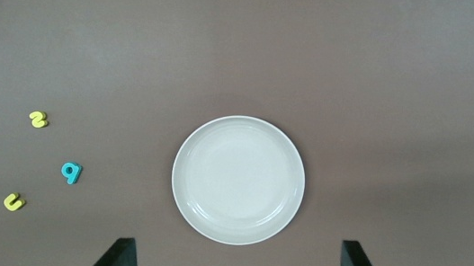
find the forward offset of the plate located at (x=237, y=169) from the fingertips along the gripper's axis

37.0 cm

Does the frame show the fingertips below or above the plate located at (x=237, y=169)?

below

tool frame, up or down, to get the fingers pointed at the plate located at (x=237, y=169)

down

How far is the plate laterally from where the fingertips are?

2.7 cm left

